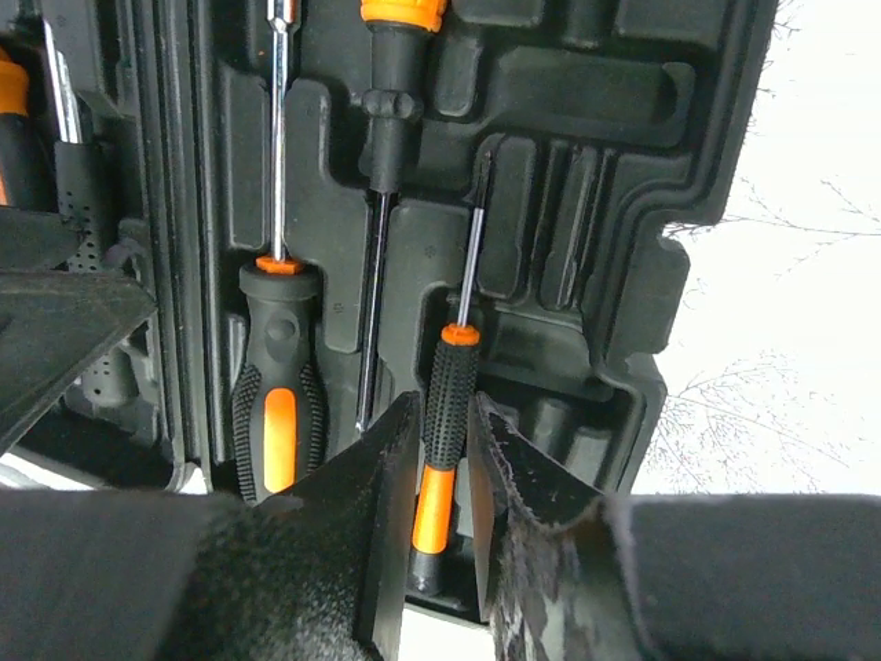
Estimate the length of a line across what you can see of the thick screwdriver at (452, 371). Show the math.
Real span ≈ 1.3 cm
Edge pixels: (433, 368), (475, 376)
Span in the image = sqrt((475 - 433)^2 + (376 - 368)^2) = 43 px
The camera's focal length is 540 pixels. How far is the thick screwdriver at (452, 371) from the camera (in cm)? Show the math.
Distance = focal length * real span / span in the image = 540 * 1.3 / 43 = 16.3 cm
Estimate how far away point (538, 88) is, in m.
0.144
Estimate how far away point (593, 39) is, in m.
0.130
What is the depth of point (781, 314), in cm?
15.2
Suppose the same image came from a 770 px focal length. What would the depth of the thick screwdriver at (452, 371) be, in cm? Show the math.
Distance = focal length * real span / span in the image = 770 * 1.3 / 43 = 23.3 cm
